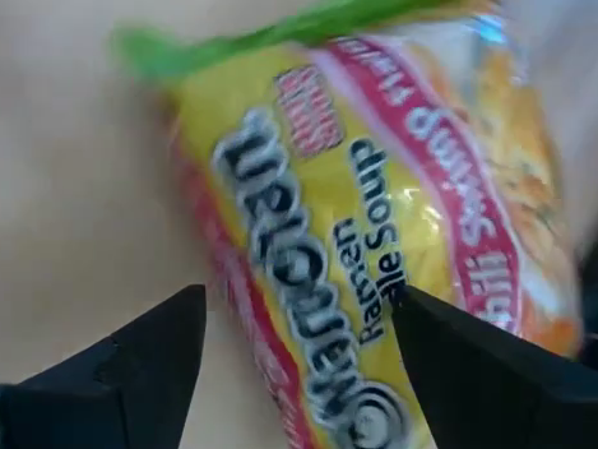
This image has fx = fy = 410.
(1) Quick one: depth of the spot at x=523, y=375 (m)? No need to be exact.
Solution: Approx. 0.06 m.
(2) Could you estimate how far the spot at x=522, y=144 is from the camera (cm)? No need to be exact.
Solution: Approx. 13 cm.
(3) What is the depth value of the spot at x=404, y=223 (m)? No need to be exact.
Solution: Approx. 0.10 m.
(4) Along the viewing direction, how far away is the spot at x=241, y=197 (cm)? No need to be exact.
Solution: Approx. 10 cm.
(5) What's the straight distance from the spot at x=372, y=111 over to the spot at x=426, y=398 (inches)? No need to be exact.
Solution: Approx. 3 in.
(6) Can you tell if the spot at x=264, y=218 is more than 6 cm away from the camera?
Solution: Yep.
